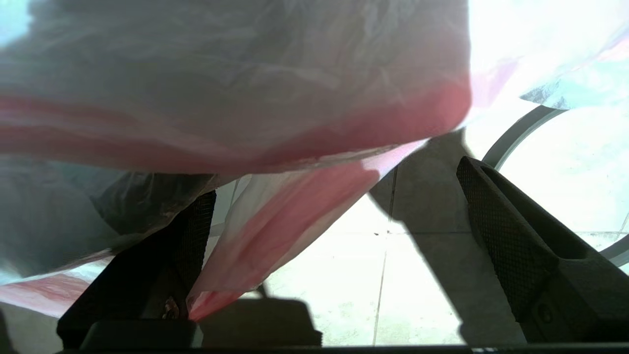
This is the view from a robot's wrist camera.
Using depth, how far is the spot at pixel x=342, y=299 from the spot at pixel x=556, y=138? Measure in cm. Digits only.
33.3
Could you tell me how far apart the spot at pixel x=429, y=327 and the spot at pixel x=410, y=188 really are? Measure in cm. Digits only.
24.3
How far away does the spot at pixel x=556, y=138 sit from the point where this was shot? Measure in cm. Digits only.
35.1
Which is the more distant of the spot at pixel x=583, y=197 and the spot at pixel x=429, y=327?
spot at pixel x=429, y=327
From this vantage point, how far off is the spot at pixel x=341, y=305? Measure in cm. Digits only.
45.8
